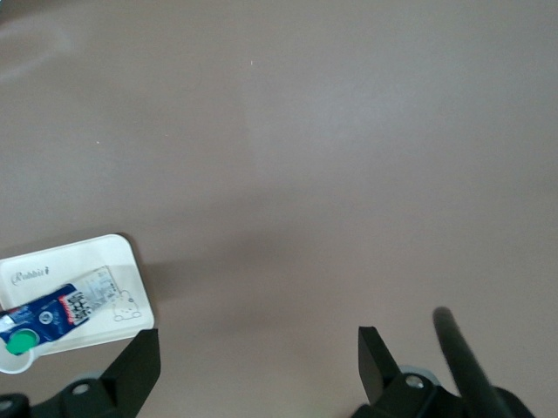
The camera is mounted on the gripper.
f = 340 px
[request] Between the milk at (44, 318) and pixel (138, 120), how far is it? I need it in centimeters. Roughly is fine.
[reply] 36 centimeters
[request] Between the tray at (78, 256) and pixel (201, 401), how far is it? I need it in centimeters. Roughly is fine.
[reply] 41 centimeters
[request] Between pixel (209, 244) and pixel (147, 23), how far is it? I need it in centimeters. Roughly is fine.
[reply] 41 centimeters
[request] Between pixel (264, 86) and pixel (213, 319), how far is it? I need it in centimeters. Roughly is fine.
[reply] 47 centimeters
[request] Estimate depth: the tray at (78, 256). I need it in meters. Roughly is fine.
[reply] 0.67 meters
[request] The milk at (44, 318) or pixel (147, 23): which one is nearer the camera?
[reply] The milk at (44, 318)
